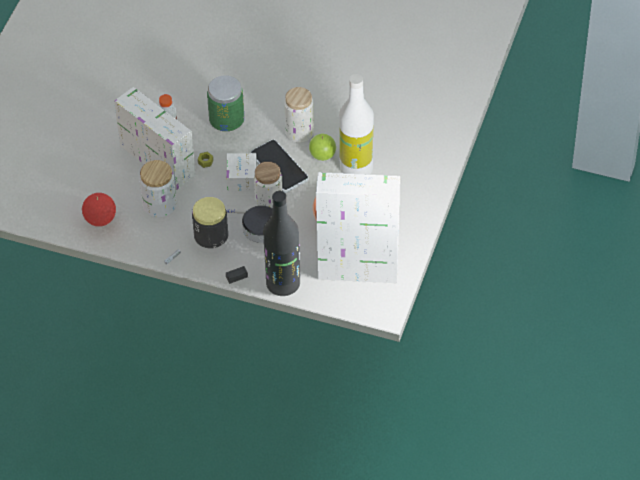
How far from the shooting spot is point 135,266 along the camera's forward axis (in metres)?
4.863

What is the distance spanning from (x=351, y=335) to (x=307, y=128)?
0.958m

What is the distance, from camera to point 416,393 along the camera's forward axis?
572.2cm

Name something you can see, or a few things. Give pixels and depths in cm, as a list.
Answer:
- block [236,274]: 481.6 cm
- bottle [356,131]: 486.8 cm

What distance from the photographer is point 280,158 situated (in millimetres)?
5034

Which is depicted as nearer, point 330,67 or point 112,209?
point 112,209

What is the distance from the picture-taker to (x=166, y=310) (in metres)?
5.899

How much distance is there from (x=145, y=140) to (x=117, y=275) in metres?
1.081

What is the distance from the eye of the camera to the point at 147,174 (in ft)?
15.957

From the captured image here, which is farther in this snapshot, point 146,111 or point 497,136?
point 497,136

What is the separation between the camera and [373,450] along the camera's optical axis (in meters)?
5.616

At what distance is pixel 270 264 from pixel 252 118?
1.712 feet

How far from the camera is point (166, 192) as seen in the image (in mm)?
4877

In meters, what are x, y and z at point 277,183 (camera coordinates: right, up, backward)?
(-0.095, 0.126, -4.894)

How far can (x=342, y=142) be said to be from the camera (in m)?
4.922

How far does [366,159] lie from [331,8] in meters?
0.544

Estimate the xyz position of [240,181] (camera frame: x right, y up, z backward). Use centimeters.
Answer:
(-18.0, 13.2, -495.8)

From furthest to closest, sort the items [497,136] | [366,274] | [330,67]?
[497,136] > [330,67] > [366,274]
